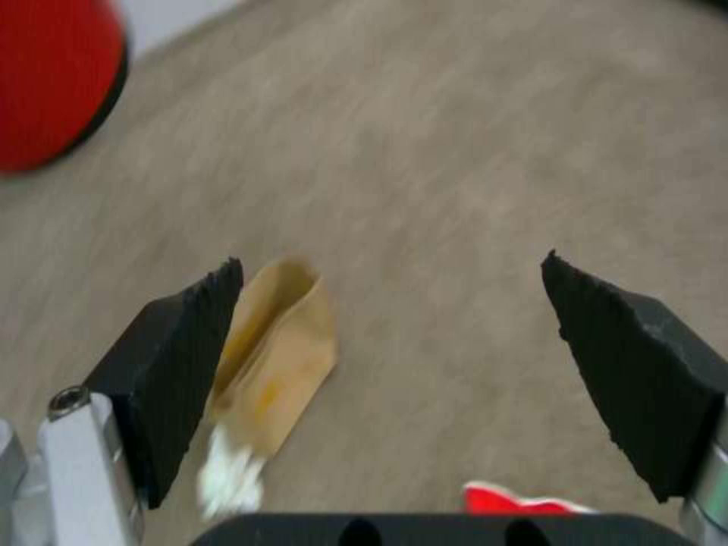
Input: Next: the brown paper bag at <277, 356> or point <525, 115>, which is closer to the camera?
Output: The brown paper bag at <277, 356>.
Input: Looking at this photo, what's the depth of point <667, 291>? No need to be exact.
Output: 0.54 meters.
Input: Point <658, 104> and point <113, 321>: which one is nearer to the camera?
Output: Point <113, 321>.
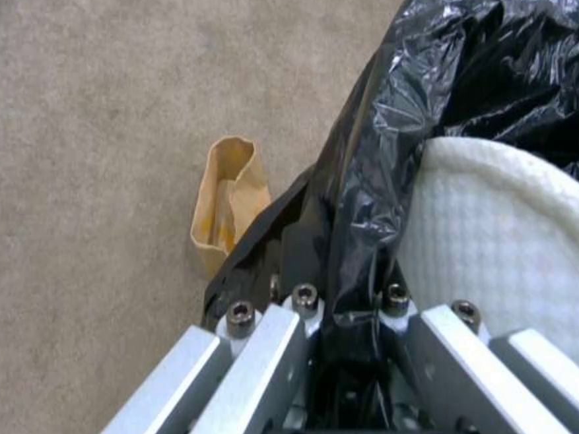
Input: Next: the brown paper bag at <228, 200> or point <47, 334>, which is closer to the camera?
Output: Point <47, 334>.
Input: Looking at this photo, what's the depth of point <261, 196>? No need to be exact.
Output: 0.54 meters.
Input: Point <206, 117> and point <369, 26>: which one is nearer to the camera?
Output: Point <206, 117>.
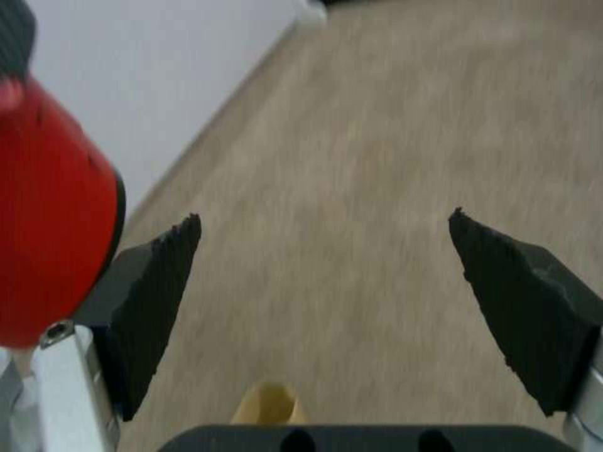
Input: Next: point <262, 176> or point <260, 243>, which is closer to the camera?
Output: Point <260, 243>.
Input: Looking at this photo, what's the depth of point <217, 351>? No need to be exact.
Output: 0.51 meters.
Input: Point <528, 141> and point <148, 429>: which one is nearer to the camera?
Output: Point <148, 429>.
